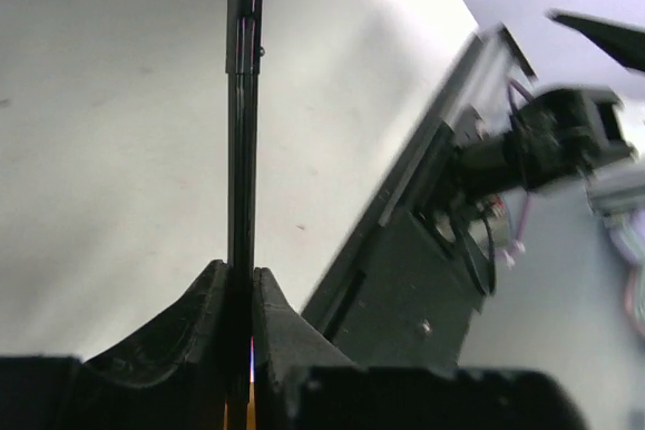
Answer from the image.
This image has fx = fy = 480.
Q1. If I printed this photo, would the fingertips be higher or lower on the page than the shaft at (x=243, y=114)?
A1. lower

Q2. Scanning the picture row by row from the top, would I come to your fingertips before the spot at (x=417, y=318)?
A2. yes

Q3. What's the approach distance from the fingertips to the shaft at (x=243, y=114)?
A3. 1.1 centimeters

